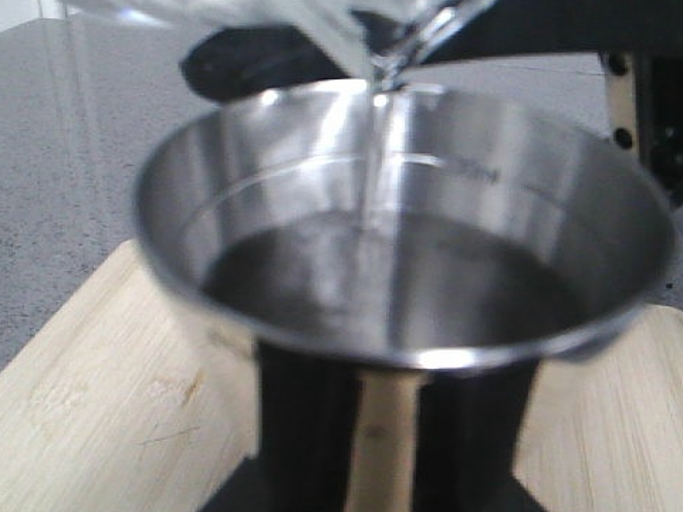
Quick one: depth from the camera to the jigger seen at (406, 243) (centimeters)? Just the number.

8.7

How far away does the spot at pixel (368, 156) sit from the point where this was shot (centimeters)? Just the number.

8.4

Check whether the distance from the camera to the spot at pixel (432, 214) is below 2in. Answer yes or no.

no

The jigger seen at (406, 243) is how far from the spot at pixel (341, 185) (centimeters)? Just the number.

1.1

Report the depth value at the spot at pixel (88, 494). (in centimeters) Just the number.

23.0

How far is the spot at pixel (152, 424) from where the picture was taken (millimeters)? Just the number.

257

